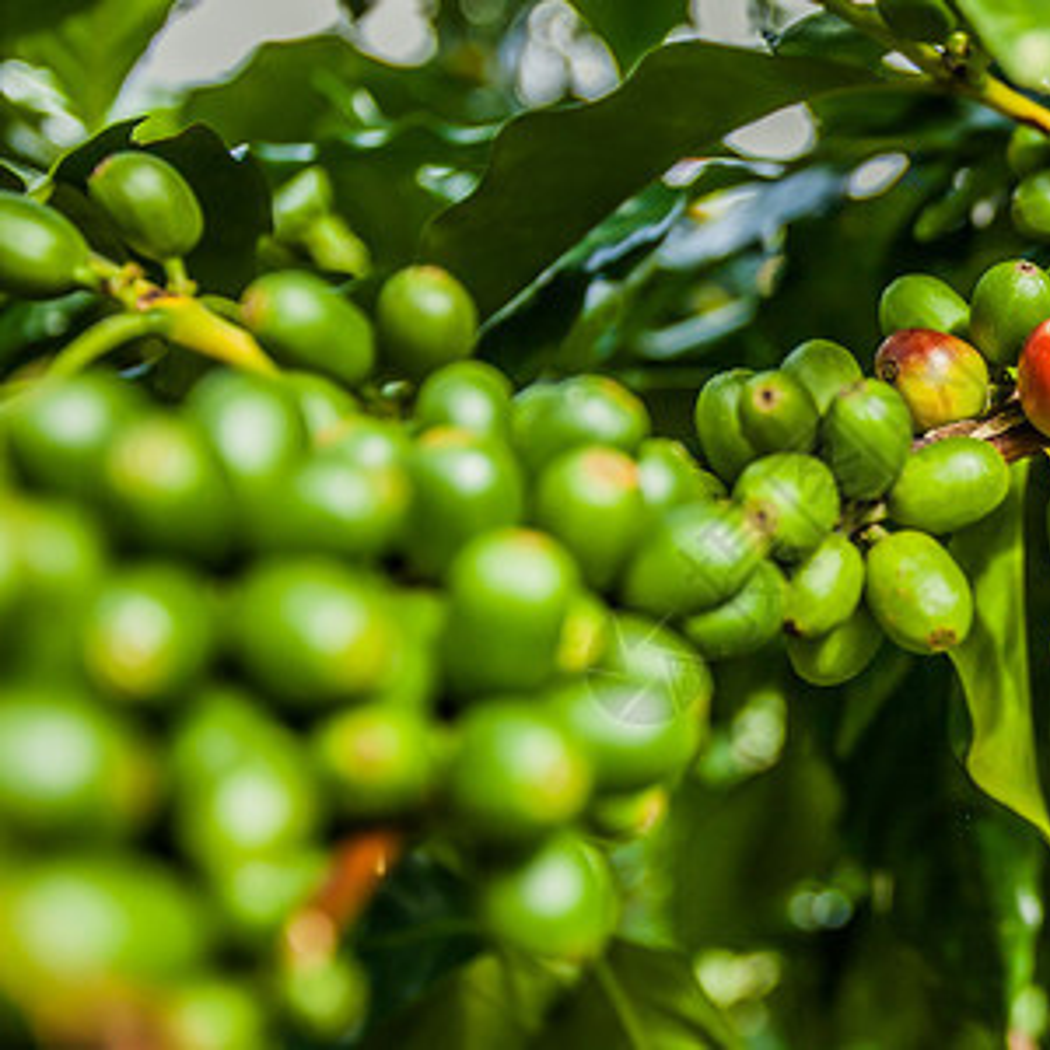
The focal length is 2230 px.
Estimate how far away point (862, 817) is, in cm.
43.1
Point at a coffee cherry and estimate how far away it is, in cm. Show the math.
Position in the image: (516, 771)
Edges: (512, 841), (523, 701)
Apparent size = sqrt((523 - 512)^2 + (841 - 701)^2) = 140 px
Physical size: about 1.3 cm
Depth = focal length * physical size / apparent size = 2230 * 1.3 / 140 = 20.7 cm
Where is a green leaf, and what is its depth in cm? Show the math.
Position in the image: (607, 155)
Edges: (428, 257), (841, 64)
Apparent size = sqrt((841 - 428)^2 + (257 - 64)^2) = 456 px
Physical size: about 6.9 cm
Depth = focal length * physical size / apparent size = 2230 * 6.9 / 456 = 33.7 cm
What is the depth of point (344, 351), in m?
0.243
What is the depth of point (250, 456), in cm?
20.8
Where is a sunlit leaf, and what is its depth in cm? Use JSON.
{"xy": [1002, 670], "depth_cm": 30.9}
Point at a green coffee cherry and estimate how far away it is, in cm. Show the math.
Position in the image: (691, 561)
Edges: (624, 600), (754, 530)
Apparent size = sqrt((754 - 624)^2 + (600 - 530)^2) = 148 px
Physical size: about 1.5 cm
Depth = focal length * physical size / apparent size = 2230 * 1.5 / 148 = 22.6 cm
